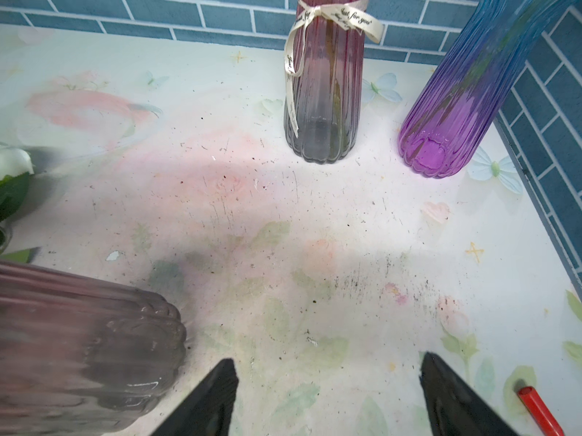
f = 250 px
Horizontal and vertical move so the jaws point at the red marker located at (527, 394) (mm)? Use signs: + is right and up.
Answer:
(198, -154)
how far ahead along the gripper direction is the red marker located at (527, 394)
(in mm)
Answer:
81
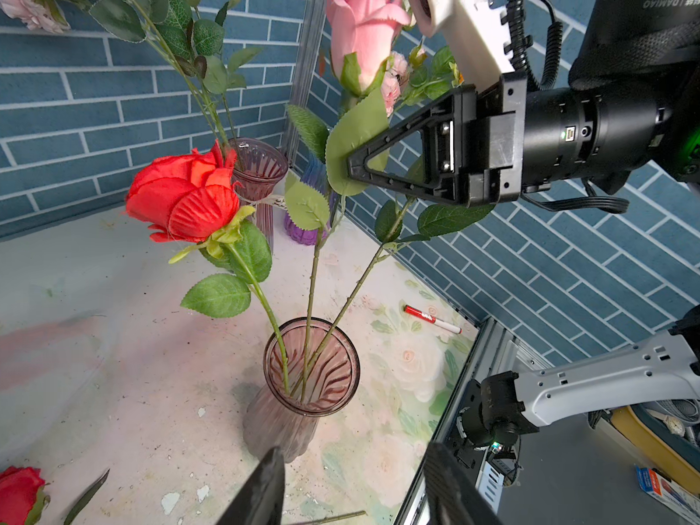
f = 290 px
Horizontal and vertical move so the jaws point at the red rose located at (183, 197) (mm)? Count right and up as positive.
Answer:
(-93, 56)
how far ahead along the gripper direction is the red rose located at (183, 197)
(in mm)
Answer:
107
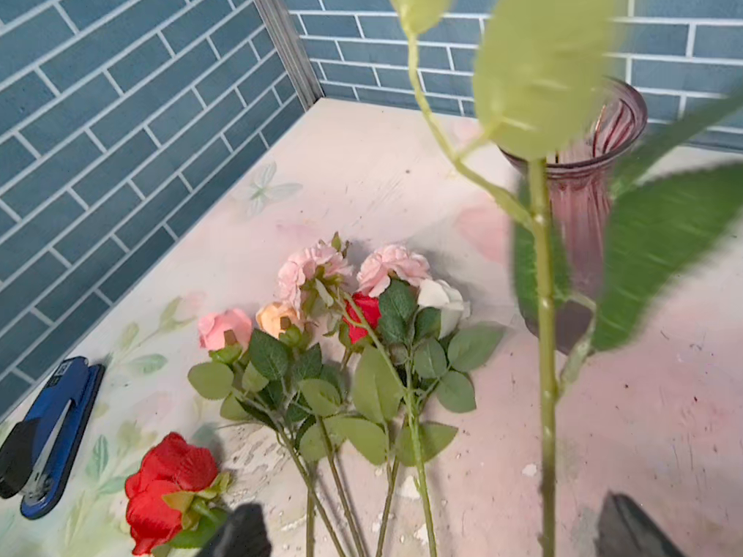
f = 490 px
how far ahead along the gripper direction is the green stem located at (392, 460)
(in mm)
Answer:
240
